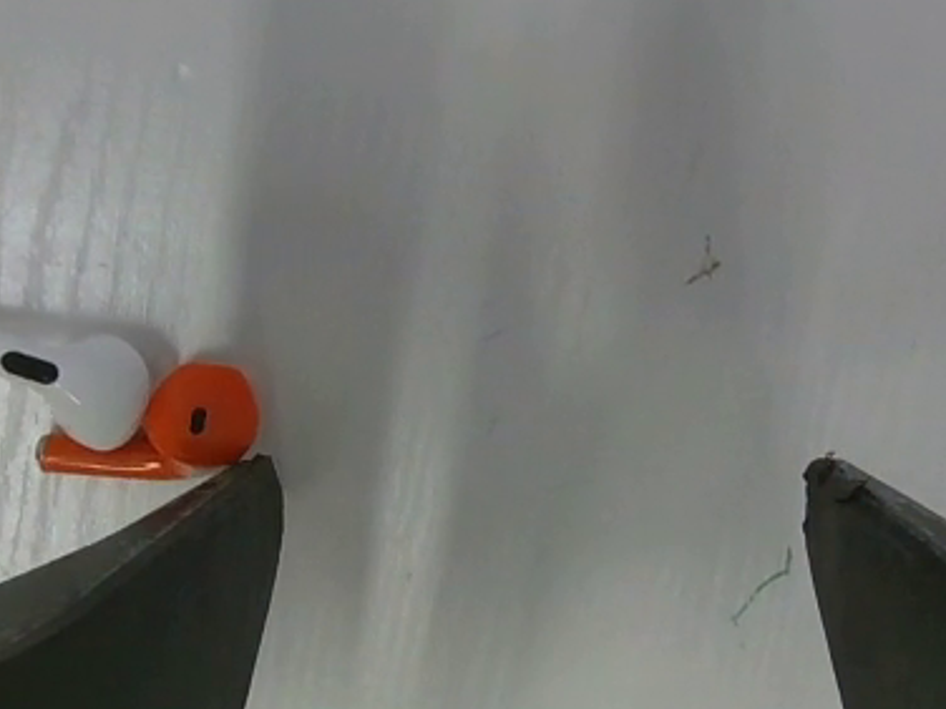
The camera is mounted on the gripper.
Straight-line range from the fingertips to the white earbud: 6.9cm.
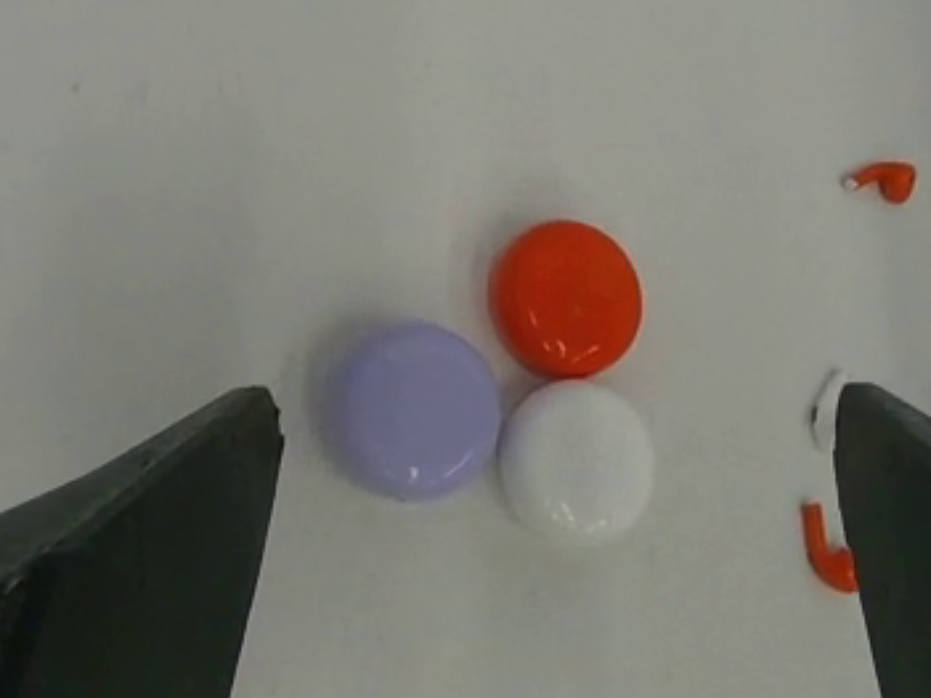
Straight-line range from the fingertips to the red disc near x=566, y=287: 16.3cm.
